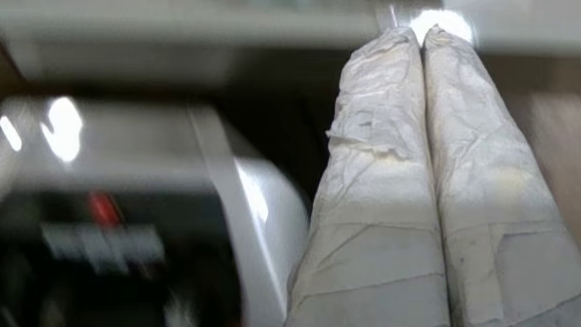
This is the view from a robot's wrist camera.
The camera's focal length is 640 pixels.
<question>Along the viewing direction, how far away is the surface at (x=149, y=307) (cm)? Tell me briefly.</question>
<answer>About 73.4 cm.</answer>
<question>How far from the camera would you say the surface at (x=579, y=200) is (cm)? Tell me briefly.</question>
<answer>It's roughly 86.5 cm from the lens.</answer>
<question>What depth does the camera see the surface at (x=131, y=268) at (cm)? Tell me briefly.</question>
<answer>That's 73.1 cm.</answer>
<question>Estimate the camera's range to the surface at (x=164, y=105). Use cm. Tell me briefly.</question>
<answer>Its depth is about 72.3 cm.</answer>
